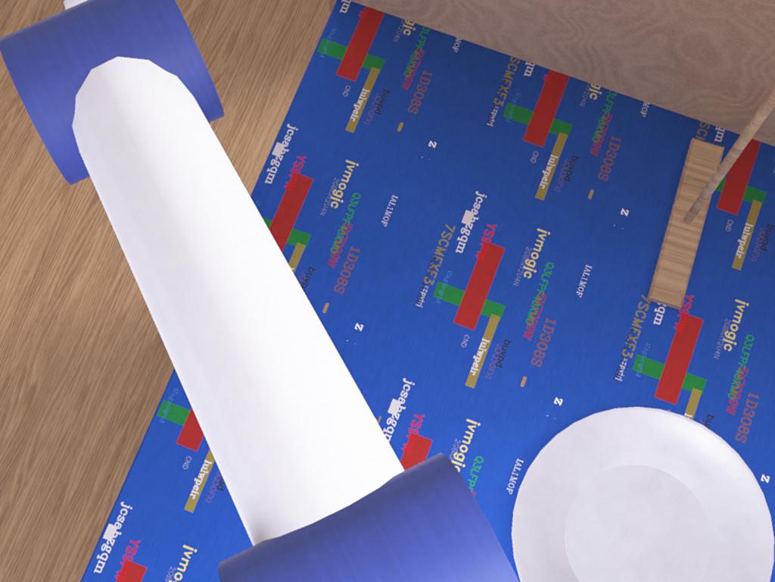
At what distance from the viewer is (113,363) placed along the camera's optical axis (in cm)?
200.4

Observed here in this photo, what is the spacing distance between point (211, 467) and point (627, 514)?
0.359m

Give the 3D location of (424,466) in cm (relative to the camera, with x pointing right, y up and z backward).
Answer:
(1.6, -7.3, -50.4)

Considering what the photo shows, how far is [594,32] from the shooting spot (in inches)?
41.60

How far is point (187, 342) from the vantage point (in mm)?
577

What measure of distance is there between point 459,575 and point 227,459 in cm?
13.1

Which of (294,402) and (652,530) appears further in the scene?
(652,530)

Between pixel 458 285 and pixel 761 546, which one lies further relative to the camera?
pixel 458 285

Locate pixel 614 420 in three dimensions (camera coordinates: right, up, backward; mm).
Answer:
(194, -111, -1033)

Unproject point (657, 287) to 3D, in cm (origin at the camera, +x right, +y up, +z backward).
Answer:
(24.0, 0.3, -107.5)

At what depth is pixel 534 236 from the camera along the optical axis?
110.2 cm

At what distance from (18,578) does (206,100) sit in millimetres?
1391

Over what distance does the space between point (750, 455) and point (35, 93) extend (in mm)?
673

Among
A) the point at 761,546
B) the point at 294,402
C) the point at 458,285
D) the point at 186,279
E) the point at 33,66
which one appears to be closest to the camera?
the point at 294,402

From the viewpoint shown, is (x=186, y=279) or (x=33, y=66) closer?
(x=186, y=279)

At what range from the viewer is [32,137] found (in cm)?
211.5

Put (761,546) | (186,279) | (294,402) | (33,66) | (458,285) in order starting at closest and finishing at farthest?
(294,402) → (186,279) → (33,66) → (761,546) → (458,285)

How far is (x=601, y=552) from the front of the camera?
1.020 meters

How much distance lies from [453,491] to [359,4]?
775mm

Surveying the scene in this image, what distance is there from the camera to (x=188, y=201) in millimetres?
621

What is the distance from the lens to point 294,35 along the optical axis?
7.107ft

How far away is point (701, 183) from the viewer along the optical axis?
110.2cm

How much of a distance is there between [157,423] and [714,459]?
18.89 inches
